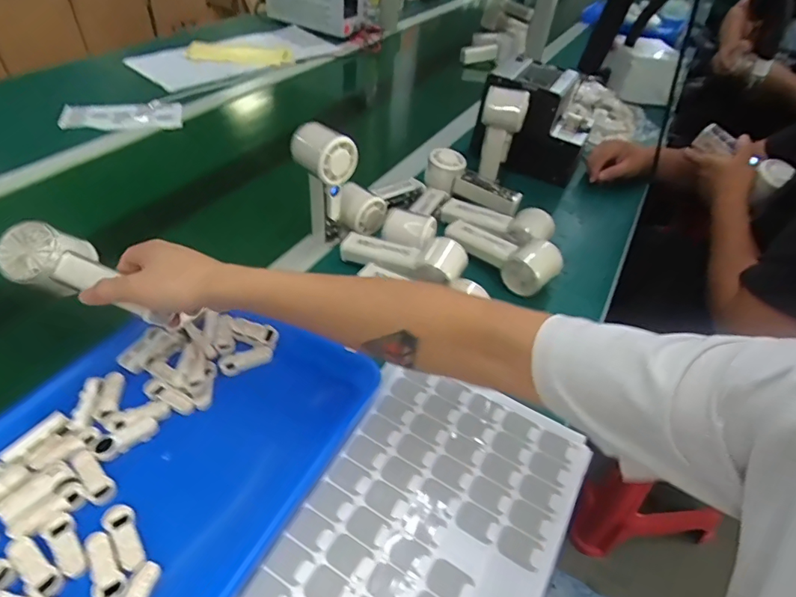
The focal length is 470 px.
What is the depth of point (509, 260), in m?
0.592
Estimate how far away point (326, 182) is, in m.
0.571
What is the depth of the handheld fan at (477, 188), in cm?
72.5
